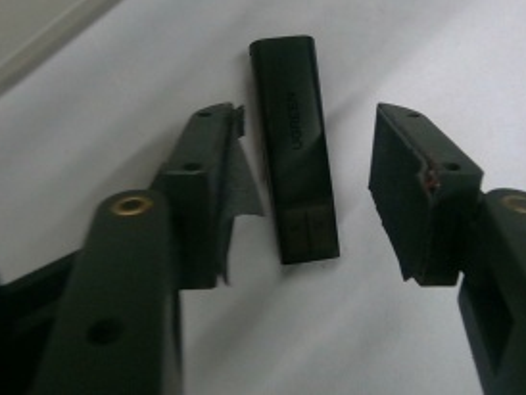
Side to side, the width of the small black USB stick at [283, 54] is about 0.016 metres.
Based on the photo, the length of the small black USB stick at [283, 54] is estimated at 0.061 metres.
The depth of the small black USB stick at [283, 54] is 0.114 metres.
